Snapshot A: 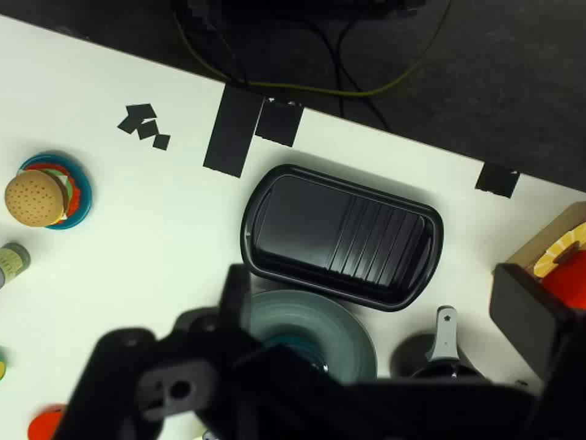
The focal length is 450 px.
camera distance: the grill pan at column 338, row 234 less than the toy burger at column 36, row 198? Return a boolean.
False
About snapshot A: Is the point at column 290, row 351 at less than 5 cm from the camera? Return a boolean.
False
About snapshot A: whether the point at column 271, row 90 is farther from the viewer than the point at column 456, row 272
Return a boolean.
True
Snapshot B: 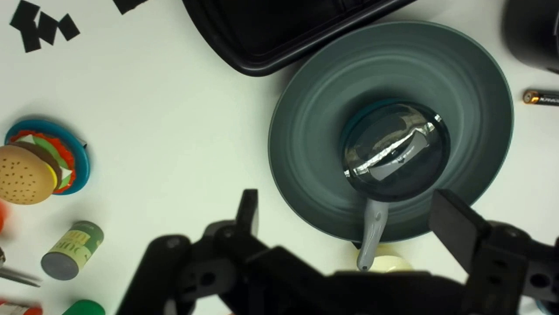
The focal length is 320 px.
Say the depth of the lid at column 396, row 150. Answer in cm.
32.3
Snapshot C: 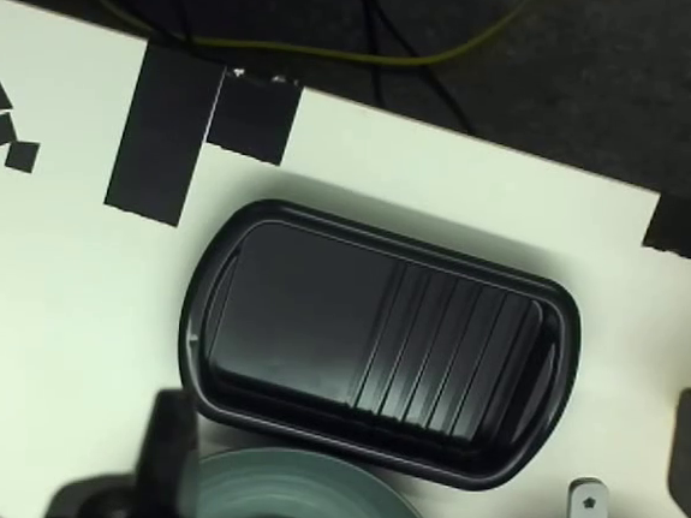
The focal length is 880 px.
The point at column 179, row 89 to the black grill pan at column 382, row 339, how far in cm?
21.1
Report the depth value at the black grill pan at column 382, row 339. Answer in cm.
59.7
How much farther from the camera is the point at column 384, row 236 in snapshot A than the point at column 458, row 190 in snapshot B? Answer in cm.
22.1
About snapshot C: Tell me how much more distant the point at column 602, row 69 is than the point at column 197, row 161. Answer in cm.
83.6
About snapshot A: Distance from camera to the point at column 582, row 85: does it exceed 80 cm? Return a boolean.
True
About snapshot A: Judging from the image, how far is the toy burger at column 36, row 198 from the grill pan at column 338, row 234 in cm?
37.3
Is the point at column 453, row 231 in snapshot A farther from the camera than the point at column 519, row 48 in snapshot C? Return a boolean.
False
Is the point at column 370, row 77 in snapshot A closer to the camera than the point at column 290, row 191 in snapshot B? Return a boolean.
False
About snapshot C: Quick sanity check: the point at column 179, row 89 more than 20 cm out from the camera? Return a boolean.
True
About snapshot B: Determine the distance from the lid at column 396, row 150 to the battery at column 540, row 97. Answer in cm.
16.1
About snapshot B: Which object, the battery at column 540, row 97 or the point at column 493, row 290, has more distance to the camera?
battery at column 540, row 97
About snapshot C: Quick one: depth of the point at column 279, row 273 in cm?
57.8
